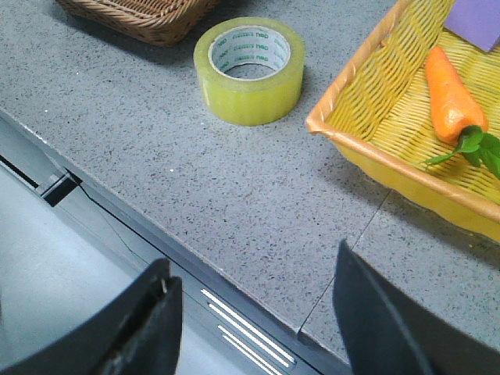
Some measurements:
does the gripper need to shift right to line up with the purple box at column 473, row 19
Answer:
yep
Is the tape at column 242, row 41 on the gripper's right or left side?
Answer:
Left, no doubt.
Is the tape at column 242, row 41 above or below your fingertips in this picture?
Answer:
The tape at column 242, row 41 appears above the fingertips in the picture.
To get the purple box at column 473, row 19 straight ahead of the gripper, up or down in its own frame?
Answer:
Shift up.
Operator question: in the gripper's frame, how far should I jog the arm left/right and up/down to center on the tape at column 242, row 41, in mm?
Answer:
Shift 11 millimetres left and 64 millimetres up.
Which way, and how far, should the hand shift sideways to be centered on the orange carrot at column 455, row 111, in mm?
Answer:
171 millimetres right, roughly.
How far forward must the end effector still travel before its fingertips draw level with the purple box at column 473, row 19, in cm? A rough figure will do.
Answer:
35 centimetres forward.
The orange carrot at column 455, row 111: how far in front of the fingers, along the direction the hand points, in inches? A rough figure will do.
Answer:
About 9 inches.
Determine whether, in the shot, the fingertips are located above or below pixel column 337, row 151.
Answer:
The fingertips appear below pixel column 337, row 151 in the shot.
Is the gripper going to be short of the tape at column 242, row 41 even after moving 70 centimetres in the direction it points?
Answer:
nope
